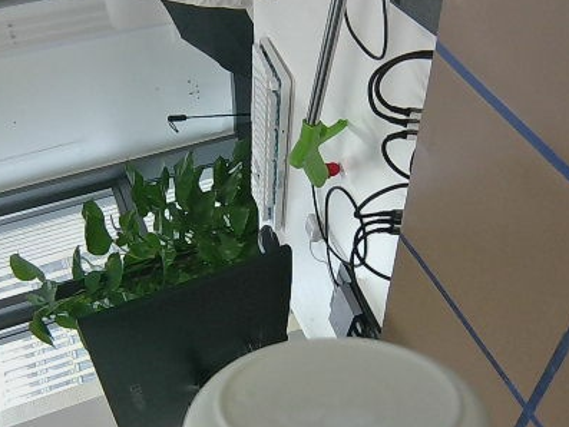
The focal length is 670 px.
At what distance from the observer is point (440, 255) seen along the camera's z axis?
26.82 inches

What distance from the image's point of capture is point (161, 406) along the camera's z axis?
1.134m

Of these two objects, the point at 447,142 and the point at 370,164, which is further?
the point at 370,164

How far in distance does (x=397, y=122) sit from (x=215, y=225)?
90.92 inches

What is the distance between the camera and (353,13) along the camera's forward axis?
88.4 centimetres

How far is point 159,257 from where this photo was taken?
117.53 inches

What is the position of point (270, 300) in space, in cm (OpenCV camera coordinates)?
(-2.2, 13.5, 103.1)

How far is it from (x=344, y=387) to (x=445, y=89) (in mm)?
504

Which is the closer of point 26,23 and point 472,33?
point 472,33

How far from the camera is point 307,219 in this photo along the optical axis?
1.266m

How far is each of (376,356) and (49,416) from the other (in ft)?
8.794

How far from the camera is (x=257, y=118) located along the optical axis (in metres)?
1.353

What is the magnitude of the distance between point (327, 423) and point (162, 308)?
83.8 centimetres

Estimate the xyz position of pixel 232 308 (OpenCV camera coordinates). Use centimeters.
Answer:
(-7.8, 14.4, 100.3)

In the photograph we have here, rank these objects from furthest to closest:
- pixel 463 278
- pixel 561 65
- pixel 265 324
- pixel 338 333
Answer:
pixel 338 333 > pixel 265 324 > pixel 463 278 > pixel 561 65

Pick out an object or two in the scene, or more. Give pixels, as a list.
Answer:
- leafy plant [165,234]

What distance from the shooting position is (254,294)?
1.000m

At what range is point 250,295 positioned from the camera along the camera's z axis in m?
0.999
